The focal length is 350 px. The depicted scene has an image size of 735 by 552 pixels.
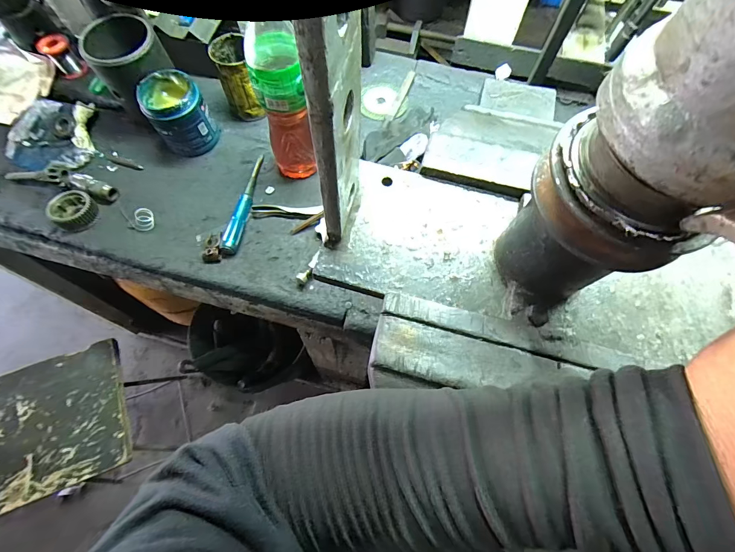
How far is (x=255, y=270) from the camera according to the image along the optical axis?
539 mm

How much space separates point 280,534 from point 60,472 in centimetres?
85.3

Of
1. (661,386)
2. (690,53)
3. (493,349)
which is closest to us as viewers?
(690,53)

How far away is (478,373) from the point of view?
0.700 feet

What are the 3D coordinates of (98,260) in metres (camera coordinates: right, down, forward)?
(-0.434, -0.025, 0.565)

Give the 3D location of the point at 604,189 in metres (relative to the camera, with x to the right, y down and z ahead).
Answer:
(0.101, -0.037, 0.149)

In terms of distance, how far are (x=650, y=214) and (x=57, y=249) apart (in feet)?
2.495

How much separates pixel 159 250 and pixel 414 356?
49.5 centimetres

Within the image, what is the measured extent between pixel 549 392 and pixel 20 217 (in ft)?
2.610

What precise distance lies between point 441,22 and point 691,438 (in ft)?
8.266

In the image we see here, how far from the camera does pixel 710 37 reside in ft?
0.317

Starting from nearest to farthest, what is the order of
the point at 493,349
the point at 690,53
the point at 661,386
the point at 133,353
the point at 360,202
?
the point at 690,53 → the point at 661,386 → the point at 493,349 → the point at 360,202 → the point at 133,353

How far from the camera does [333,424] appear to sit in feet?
0.576

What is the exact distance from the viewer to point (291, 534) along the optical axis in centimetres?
15.9

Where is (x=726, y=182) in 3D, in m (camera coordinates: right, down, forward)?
(0.113, -0.029, 0.110)

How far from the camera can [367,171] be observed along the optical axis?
281 millimetres

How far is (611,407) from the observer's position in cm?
12.6

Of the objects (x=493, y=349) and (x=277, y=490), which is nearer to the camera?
(x=277, y=490)

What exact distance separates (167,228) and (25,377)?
1.901 feet

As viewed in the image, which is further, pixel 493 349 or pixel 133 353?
pixel 133 353

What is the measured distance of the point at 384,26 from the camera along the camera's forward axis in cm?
93.1

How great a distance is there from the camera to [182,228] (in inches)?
22.34

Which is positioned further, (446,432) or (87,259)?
(87,259)
